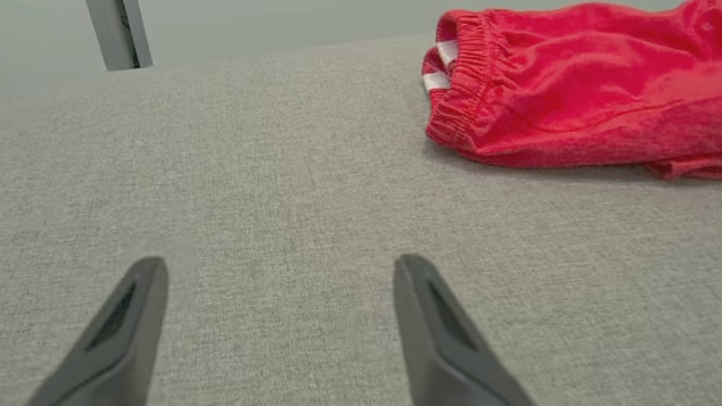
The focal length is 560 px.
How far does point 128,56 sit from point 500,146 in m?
0.58

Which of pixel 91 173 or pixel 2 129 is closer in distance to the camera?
pixel 91 173

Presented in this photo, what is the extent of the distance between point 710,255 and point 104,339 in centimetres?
23.0

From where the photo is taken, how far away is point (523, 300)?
8.40 inches

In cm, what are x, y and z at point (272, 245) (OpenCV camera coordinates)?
(-3.7, 1.8, 23.1)

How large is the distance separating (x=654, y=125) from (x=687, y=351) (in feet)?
0.33

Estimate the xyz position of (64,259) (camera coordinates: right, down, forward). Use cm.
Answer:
(-12.4, 2.4, 22.0)

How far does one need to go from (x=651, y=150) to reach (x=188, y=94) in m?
0.25

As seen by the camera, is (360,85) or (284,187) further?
(360,85)

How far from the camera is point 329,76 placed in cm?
36.5

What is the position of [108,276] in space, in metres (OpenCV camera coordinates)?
(-0.101, 0.030, 0.214)

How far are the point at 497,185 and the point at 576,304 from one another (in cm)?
6.9

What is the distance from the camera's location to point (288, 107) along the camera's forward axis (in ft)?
1.07

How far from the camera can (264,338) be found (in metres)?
0.20

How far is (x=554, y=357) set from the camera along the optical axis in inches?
7.73

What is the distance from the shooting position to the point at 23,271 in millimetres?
215

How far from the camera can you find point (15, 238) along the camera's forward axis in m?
0.23

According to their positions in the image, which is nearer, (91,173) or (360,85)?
(91,173)

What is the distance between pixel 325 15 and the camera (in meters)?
0.72

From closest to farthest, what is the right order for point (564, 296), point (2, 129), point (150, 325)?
point (150, 325) → point (564, 296) → point (2, 129)

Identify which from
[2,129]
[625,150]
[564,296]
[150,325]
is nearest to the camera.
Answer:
[150,325]

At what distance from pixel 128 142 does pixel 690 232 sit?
10.48 inches

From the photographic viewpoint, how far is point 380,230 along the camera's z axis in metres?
0.24
